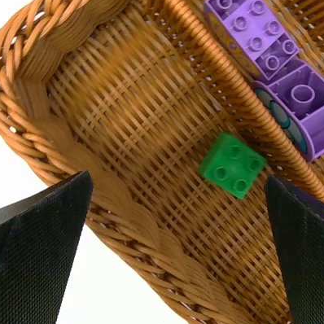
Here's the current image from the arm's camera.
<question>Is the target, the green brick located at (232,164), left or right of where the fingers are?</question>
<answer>right</answer>
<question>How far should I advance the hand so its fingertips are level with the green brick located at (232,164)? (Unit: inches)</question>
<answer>1.3</answer>
